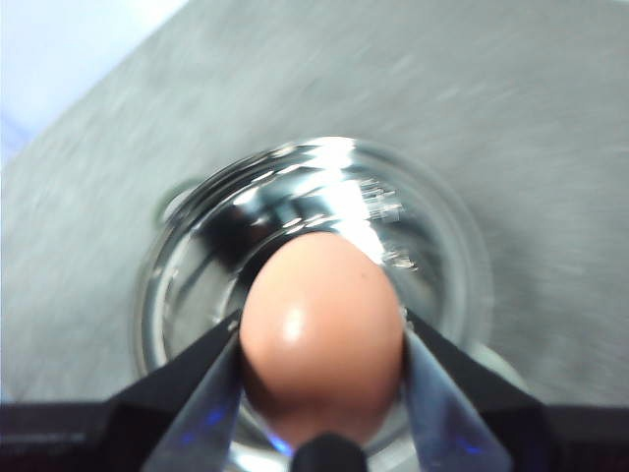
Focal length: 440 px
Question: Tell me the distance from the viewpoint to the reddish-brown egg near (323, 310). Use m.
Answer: 0.102 metres

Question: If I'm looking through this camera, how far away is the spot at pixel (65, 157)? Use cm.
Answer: 64.6 centimetres

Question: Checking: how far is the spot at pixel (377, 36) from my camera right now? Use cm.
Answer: 60.2 centimetres

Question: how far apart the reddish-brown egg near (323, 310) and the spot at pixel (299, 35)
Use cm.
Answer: 63.0 centimetres

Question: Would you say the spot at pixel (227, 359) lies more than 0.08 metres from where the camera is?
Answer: Yes

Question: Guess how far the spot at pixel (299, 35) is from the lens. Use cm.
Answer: 65.0 centimetres

